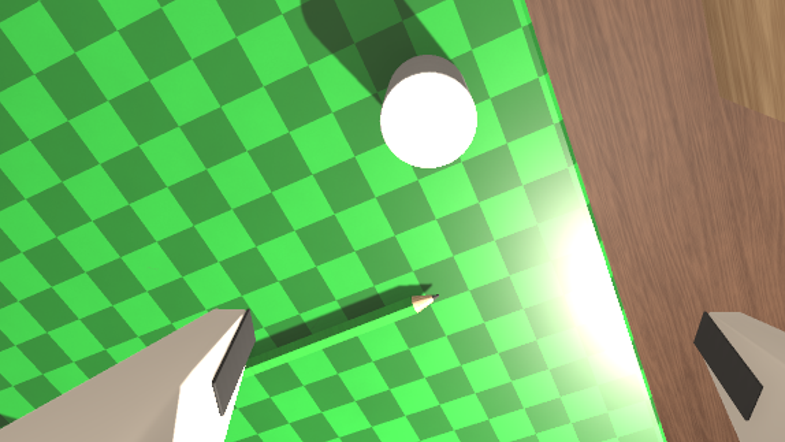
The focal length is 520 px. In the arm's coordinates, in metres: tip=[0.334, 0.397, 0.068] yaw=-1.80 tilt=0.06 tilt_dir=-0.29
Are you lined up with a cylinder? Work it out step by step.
Cylinder: at (428, 112)
Going straight down, the gripper lands at: (445, 133)
Gap right in the picture ≈ -0.007 m
Gap up in the picture ≈ 0.019 m
Picture right, in the arm's axes = (cos(yaw), sin(yaw)) = (cos(-1.80), sin(-1.80)) = (-0.227, -0.974)
Picture up, in the arm's axes = (-sin(yaw), cos(yaw)) = (0.974, -0.227)
Move = gap right × picture right + gap up × picture up = -0.007 × (-0.227, -0.974) + 0.019 × (0.974, -0.227) = (0.020, 0.003) m
Target = tip + move = (0.334, 0.397) + (0.020, 0.003) = (0.354, 0.400) m
Distance to move = √(0.020² + 0.003²) = 0.02022 m
Lined up (within 0.02 m)? 0.02022 ≥ 0.02, so no
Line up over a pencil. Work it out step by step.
Pencil: at (337, 334)
Going straight down, the gripper lands at: (445, 133)
Gap right in the picture ≈ -0.053 m
Gap up in the picture ≈ -0.102 m
Picture right, in the arm's axes = (cos(yaw), sin(yaw)) = (cos(-1.80), sin(-1.80)) = (-0.227, -0.974)
Picture up, in the arm's axes = (-sin(yaw), cos(yaw)) = (0.974, -0.227)
Move = gap right × picture right + gap up × picture up = -0.053 × (-0.227, -0.974) + (-0.102) × (0.974, -0.227) = (-0.087, 0.075) m
Target = tip + move = (0.334, 0.397) + (-0.087, 0.075) = (0.247, 0.472) m
Distance to move = √((-0.087)² + 0.075²) = 0.115 m
Lined up already (within 0.02 m)? 0.115 ≥ 0.02, so no
